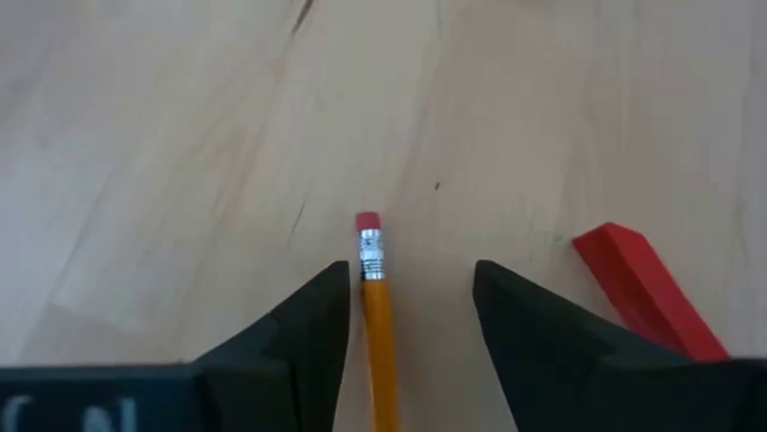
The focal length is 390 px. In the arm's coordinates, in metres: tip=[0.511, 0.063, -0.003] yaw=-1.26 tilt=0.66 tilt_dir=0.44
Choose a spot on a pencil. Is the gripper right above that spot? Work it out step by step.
Pencil: pixel (376, 307)
Where the gripper would land: (420, 281)
Gap right in the image ≈ -0.012 m
Gap up in the image ≈ -0.008 m
Image right, in the arm's axes = (cos(yaw), sin(yaw)) = (cos(-1.26), sin(-1.26)) = (0.306, -0.952)
Image up, in the arm's axes = (-sin(yaw), cos(yaw)) = (0.952, 0.306)
Move = gap right * image right + gap up * image up = -0.012 * (0.306, -0.952) + (-0.008) * (0.952, 0.306) = (-0.011, 0.009) m
Goal = tip + move = (0.511, 0.063) + (-0.011, 0.009) = (0.500, 0.072) m
Distance to move = sqrt((-0.011)^2 + 0.009^2) = 0.014 m
Lined up (within 0.02 m)? 0.014 < 0.02, so yes
